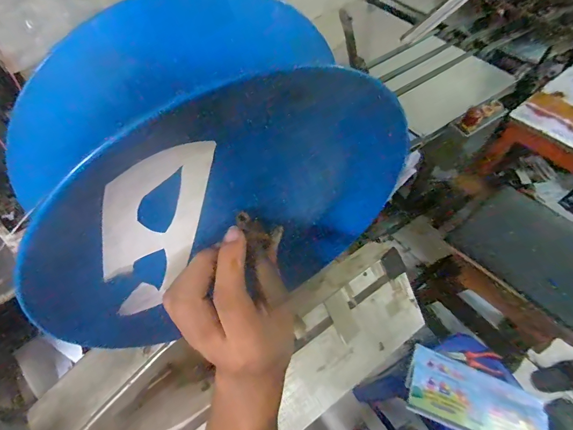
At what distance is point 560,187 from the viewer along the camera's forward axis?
166.2 cm

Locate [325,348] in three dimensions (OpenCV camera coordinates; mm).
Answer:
(73, 258, 656)

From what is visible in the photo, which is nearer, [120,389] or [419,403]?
[120,389]

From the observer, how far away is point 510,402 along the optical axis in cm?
86.8

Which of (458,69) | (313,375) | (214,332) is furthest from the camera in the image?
(458,69)

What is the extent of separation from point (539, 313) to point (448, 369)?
26.9cm

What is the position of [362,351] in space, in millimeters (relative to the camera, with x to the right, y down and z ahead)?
(152, 277, 691)

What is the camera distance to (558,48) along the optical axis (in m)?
1.092

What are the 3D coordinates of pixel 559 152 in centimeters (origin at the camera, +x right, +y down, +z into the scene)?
(81.8, -18.7, 105.0)

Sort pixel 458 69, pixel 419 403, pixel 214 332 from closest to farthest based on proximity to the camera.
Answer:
pixel 214 332
pixel 419 403
pixel 458 69

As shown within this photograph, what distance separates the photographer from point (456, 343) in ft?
3.894

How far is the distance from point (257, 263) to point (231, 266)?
0.91 inches

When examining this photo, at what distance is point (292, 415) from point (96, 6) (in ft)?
3.967

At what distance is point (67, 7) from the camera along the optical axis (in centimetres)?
95.8

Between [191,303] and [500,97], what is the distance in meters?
1.222

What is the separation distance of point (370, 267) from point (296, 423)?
0.324 meters

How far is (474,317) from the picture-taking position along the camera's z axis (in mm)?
1147

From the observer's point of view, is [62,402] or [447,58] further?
[447,58]

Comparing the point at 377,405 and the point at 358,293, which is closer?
the point at 358,293

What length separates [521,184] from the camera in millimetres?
1815

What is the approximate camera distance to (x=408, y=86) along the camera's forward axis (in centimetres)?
134.8

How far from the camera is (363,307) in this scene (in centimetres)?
68.0

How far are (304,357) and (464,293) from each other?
0.742m
